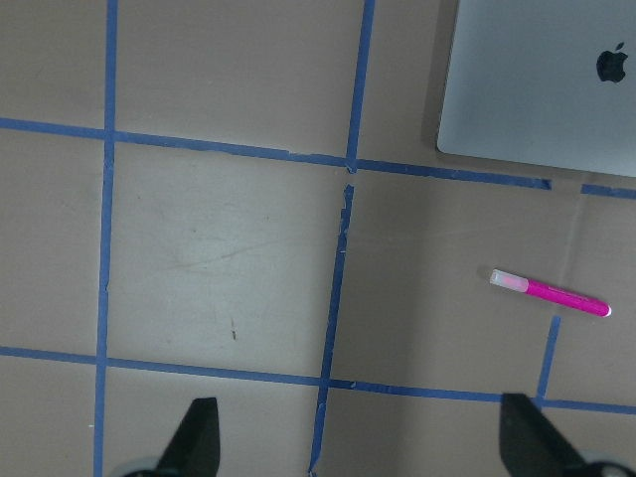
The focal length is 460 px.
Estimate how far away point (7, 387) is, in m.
0.50
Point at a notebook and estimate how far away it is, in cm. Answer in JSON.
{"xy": [540, 91], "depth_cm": 44.6}
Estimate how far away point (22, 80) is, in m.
0.44
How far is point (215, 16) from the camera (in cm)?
43.7
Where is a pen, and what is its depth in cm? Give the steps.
Pixel: (590, 305)
Endpoints: (491, 275), (611, 311)
Size in pixels = sqrt((611 - 491)^2 + (311 - 275)^2) = 125 px
Real size ≈ 13.8 cm
Distance = focal length * real size / size in pixels = 460 * 13.8 / 125 = 50.8 cm
